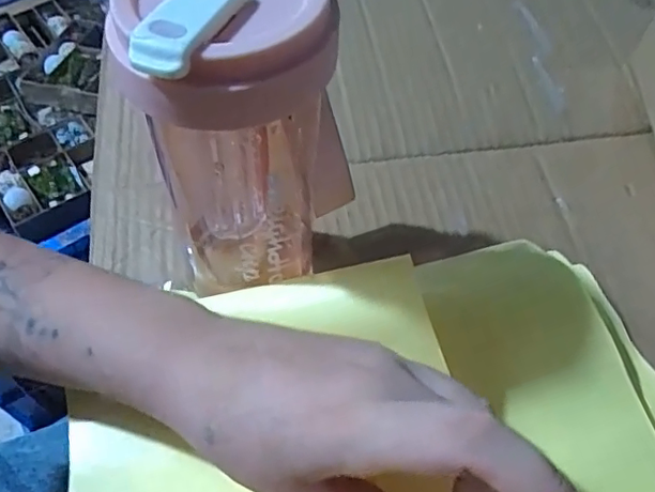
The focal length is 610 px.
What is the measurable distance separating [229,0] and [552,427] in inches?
9.23

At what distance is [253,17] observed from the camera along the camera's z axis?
0.21 metres

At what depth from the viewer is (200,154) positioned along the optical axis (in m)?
0.33

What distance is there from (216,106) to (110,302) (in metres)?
0.11

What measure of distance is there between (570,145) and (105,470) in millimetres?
347

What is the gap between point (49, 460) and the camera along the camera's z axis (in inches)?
17.39

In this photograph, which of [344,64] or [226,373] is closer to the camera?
[226,373]

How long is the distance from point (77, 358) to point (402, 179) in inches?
9.30

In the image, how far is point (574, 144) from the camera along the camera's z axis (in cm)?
42.3

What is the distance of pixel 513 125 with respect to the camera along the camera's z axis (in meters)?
0.43

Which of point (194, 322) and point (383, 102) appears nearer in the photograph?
point (194, 322)

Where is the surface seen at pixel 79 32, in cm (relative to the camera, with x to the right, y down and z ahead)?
(-39.5, -33.9, 95.5)

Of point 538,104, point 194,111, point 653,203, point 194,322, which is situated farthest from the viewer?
point 538,104

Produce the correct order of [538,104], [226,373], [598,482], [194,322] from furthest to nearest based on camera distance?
[538,104]
[598,482]
[194,322]
[226,373]

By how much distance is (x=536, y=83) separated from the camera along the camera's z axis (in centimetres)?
44.5

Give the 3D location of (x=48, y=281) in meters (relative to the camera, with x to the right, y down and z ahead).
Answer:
(-0.123, 0.016, 0.258)

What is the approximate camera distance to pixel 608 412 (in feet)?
1.00

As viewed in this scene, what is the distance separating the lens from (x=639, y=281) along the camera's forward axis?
359 mm

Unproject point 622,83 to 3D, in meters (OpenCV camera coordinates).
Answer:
(0.197, -0.109, 0.442)

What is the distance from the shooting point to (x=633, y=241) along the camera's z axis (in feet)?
1.22

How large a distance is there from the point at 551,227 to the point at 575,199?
2.9cm

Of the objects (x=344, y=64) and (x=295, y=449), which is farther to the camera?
(x=344, y=64)

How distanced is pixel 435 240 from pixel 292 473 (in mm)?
198
